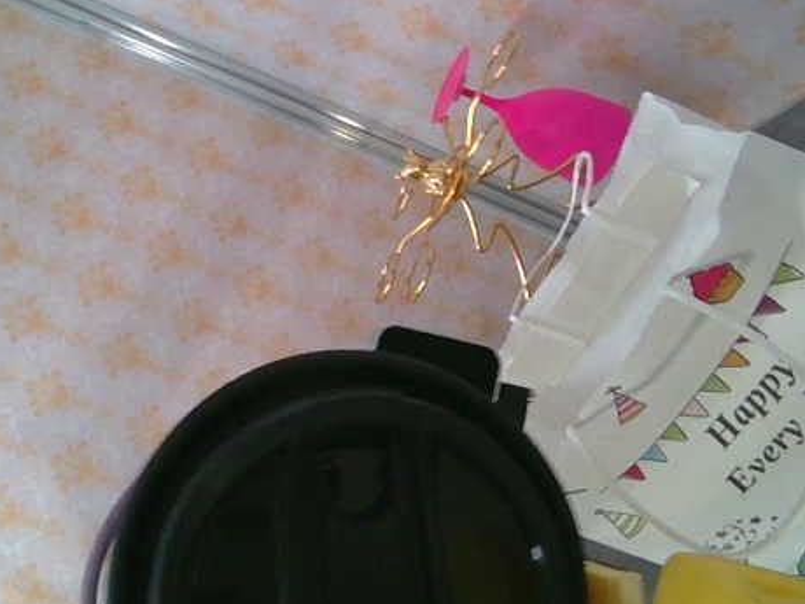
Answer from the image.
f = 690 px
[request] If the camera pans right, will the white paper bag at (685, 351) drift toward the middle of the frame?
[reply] yes
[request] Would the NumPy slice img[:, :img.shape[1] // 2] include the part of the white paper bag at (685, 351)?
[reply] no
